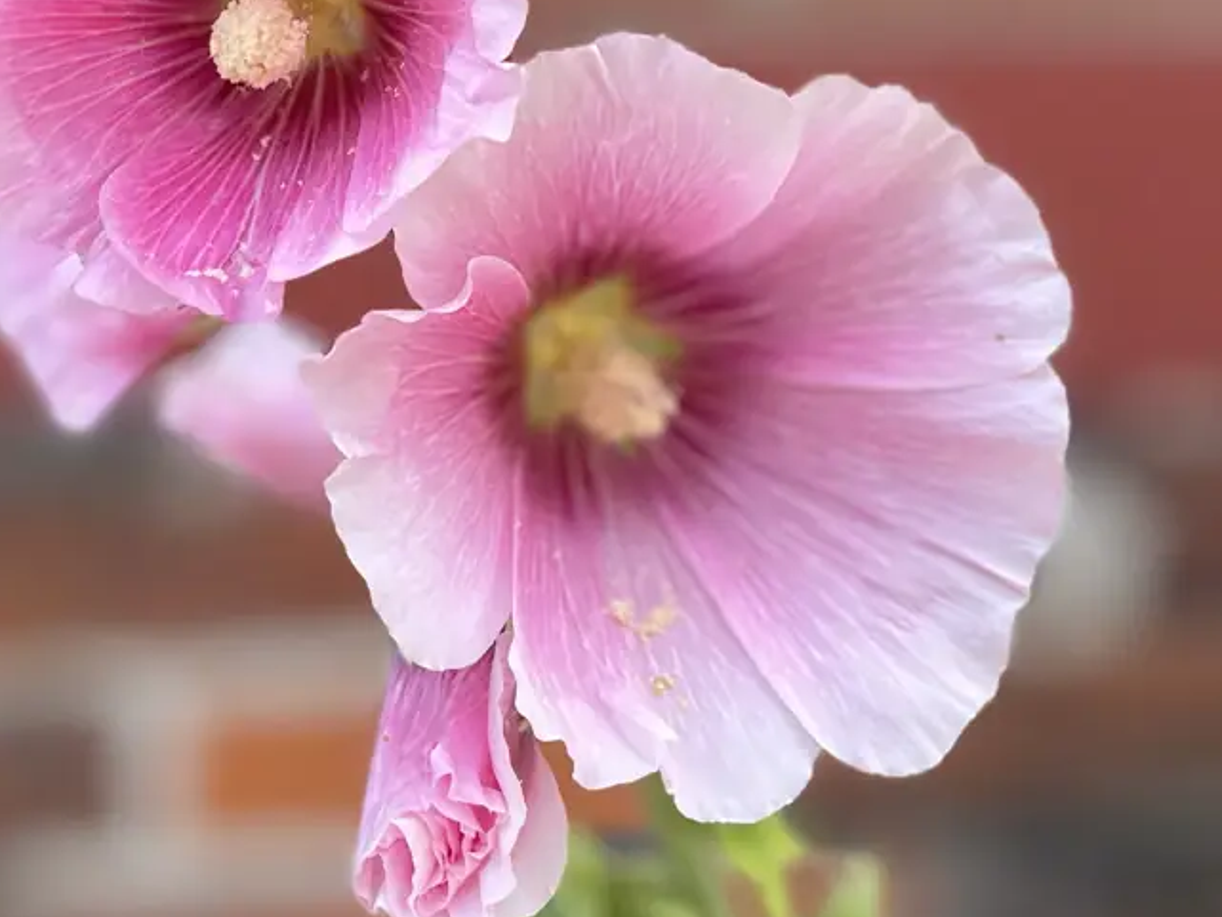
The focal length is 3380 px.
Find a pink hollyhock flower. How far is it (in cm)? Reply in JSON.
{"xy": [710, 422], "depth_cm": 47.6}
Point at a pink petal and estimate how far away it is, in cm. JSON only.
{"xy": [427, 466], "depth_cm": 43.5}
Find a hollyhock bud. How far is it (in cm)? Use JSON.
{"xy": [458, 811], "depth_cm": 41.5}
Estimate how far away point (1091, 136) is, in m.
1.033
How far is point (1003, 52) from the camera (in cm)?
104.9
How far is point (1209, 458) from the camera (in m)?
1.072
